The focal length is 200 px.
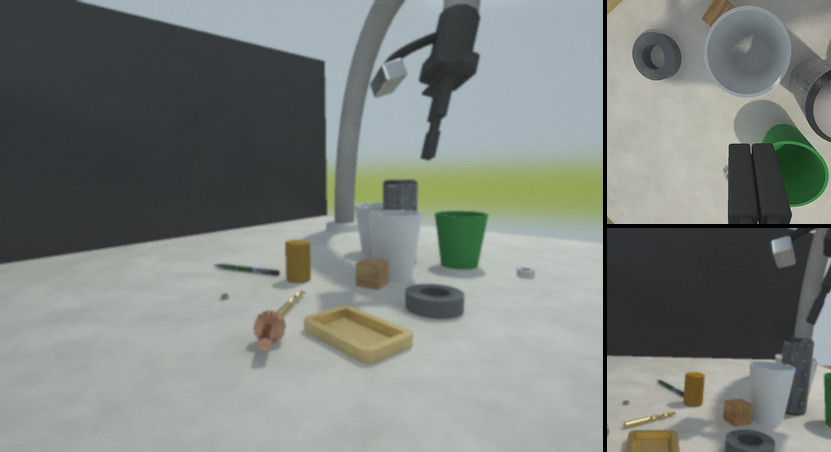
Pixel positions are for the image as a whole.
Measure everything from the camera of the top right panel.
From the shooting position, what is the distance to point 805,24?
8.76 inches

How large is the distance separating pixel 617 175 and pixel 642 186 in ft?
0.169

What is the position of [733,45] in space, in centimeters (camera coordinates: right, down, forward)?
(1.7, -7.8, 22.7)

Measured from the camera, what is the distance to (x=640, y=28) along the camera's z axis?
0.905 ft

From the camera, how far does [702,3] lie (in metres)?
0.246

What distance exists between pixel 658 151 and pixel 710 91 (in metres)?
0.137

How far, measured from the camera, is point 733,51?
0.234 metres

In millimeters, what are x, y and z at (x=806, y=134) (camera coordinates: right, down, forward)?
(118, 30, 258)

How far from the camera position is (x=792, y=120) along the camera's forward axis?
0.844 feet

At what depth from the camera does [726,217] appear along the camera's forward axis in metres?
0.331

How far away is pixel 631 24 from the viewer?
0.911 ft

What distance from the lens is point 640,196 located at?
1.203 feet

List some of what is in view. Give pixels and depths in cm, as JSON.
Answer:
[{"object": "cup", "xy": [747, 51], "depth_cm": 24.4}]

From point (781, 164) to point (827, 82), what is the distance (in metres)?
0.173

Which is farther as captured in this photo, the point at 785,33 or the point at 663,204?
the point at 663,204

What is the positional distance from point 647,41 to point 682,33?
0.047 m
